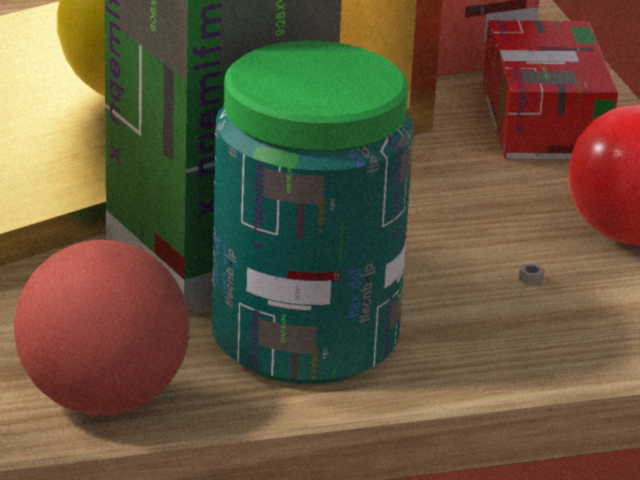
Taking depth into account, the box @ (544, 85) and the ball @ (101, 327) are 12.3 inches apart.
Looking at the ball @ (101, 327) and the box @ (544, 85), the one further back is the box.
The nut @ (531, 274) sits 38.2 inches from the camera.
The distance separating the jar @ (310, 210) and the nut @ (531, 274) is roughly 6.0 inches.
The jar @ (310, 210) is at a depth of 33.6 inches.
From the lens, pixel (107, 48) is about 37.1 inches away.
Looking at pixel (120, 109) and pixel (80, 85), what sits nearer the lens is pixel (120, 109).
